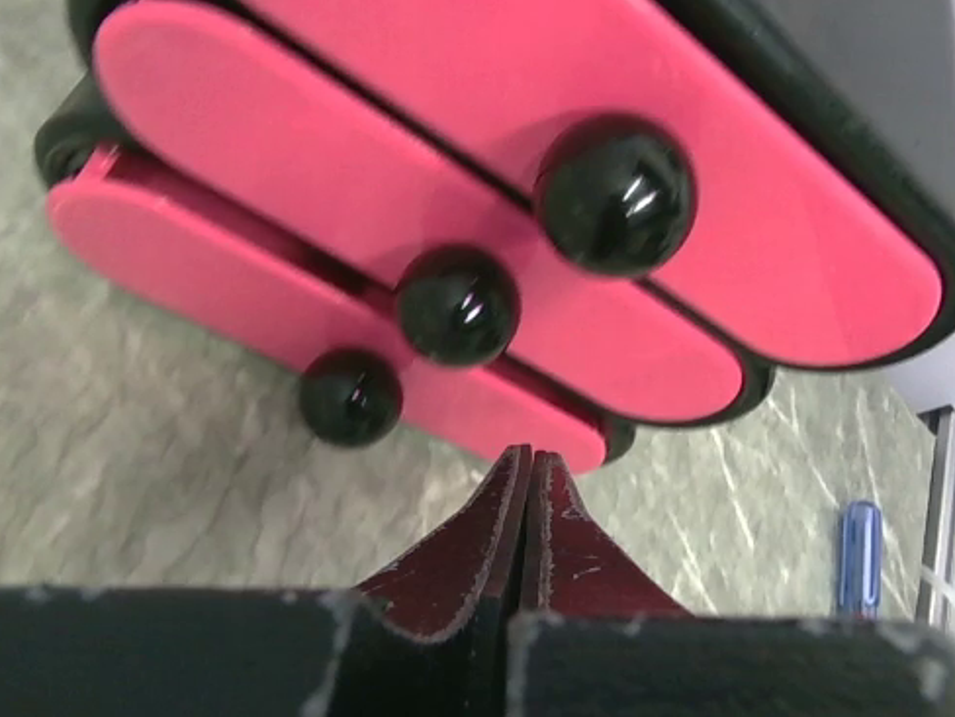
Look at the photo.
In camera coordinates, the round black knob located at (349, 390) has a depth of 22 centimeters.
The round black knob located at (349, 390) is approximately 3 centimeters in width.
